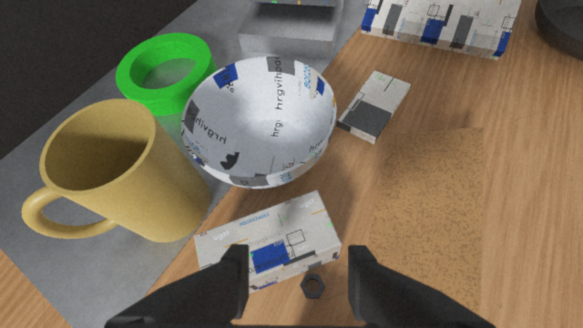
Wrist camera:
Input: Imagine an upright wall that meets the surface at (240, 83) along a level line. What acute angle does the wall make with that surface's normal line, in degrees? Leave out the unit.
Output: 72
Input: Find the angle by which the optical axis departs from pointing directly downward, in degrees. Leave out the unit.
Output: 30
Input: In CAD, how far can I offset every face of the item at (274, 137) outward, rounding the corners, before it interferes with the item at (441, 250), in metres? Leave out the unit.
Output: 0.061
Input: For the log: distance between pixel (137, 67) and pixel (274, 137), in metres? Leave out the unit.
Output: 0.191
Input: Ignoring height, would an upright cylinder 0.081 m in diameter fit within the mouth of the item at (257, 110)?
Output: Yes
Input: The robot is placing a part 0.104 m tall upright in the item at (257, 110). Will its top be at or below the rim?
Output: No
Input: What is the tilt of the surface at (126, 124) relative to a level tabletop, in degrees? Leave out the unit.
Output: 90
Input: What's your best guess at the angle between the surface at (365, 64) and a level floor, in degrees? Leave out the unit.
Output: 0
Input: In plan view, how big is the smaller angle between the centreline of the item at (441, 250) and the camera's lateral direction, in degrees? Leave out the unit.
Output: 72
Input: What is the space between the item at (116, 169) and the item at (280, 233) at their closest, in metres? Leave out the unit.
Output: 0.027
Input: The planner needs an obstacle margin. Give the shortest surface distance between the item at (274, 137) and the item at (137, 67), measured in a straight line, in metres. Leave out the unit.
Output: 0.050
